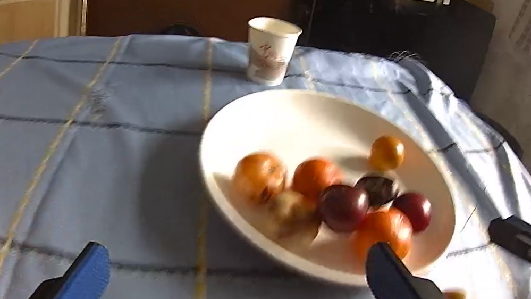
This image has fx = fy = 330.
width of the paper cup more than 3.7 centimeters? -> Yes.
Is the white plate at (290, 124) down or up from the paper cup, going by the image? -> Down.
